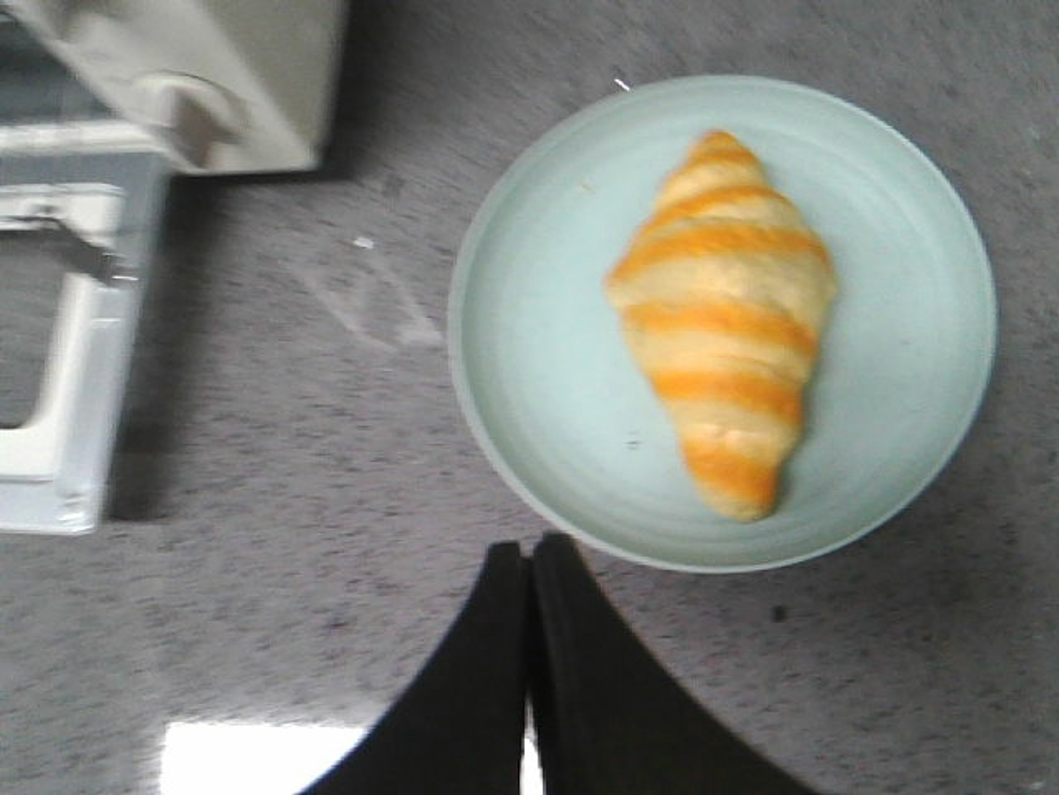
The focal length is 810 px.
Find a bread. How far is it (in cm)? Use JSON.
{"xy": [722, 282], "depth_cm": 29.1}
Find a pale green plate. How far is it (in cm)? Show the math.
Location: (565, 414)
Endpoints: (450, 323), (995, 323)
Apparent size = 995 - 450 = 545 px
Actual size ~ 20.3 cm
Depth = focal length * actual size / apparent size = 810 * 20.3 / 545 = 30.2 cm
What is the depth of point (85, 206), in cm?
35.9
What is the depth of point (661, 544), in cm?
30.5
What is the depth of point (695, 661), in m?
0.303
